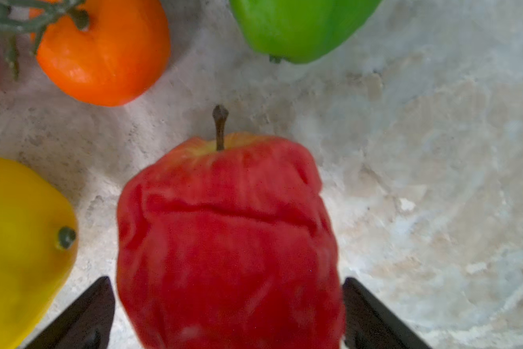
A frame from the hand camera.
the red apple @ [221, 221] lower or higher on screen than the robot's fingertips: Higher.
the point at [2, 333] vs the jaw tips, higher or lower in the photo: Lower.
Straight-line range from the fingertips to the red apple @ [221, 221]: 5 cm.
